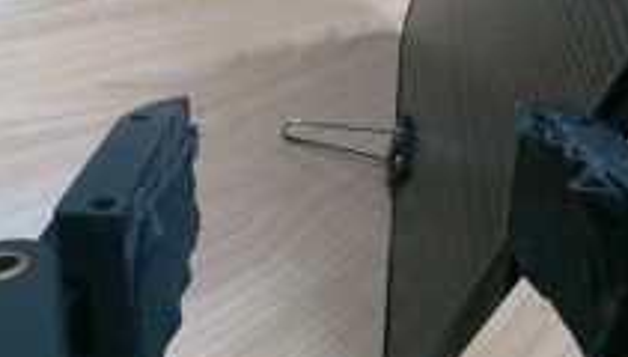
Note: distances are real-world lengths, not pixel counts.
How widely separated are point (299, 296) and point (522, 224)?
21.6 cm

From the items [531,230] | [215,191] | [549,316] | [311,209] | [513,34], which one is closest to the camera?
[531,230]

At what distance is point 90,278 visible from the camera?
2.91 inches

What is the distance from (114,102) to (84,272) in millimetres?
257

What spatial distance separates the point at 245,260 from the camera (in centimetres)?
30.4

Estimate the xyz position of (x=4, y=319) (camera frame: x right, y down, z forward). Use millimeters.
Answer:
(-29, 13, 61)

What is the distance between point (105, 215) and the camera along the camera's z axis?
2.82 inches

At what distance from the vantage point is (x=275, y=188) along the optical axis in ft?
1.109

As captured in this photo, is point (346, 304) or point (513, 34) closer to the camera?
point (513, 34)

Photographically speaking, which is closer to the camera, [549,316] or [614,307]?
[614,307]

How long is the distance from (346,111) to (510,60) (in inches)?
6.59

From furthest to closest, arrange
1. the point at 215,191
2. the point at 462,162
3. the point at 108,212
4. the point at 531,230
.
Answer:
the point at 215,191 → the point at 462,162 → the point at 531,230 → the point at 108,212

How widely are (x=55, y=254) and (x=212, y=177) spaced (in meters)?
0.250

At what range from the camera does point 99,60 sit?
325 mm

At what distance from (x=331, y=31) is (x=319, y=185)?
0.140m

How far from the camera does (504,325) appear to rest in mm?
368

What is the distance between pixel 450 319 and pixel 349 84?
21.4 centimetres

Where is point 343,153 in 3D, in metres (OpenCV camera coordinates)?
(0.017, -0.015, 0.381)

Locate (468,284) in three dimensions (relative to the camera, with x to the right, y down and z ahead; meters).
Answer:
(0.054, 0.037, 0.231)

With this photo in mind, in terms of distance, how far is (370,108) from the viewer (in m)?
0.416

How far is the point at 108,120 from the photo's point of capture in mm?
307

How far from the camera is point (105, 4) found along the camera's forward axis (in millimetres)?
350

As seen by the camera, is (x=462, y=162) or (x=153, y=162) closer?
(x=153, y=162)
